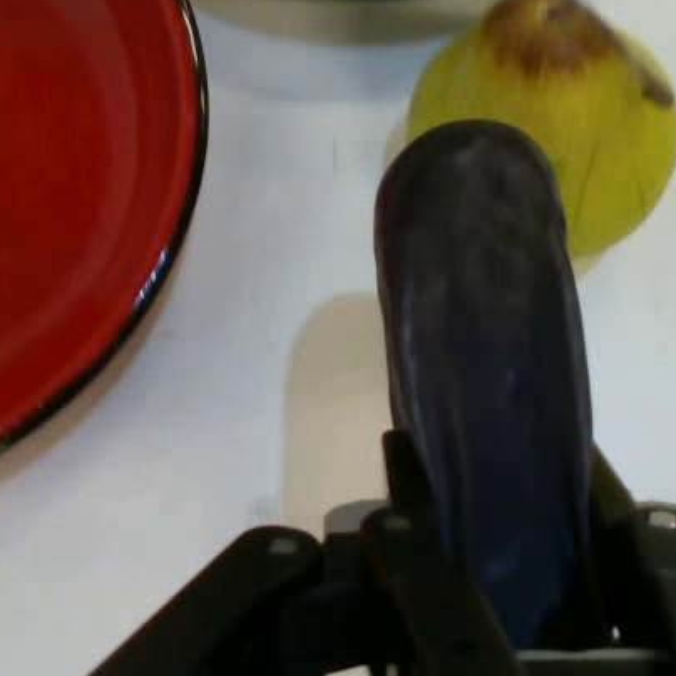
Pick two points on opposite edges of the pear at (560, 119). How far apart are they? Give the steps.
True span ~ 7.3 cm
Opposite edges: (449, 45), (665, 189)
Span in pixels = sqrt((665 - 449)**2 + (189 - 45)**2) = 260 px
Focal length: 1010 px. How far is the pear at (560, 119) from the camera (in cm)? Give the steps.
Distance from the camera = focal length * true span / span in pixels = 1010 * 7.3 / 260 = 28.4 cm
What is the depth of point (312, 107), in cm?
34.5
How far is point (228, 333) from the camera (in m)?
0.325
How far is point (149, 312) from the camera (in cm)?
32.8
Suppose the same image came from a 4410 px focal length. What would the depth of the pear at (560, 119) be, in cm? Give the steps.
Distance from the camera = focal length * true span / span in pixels = 4410 * 7.3 / 260 = 123.8 cm
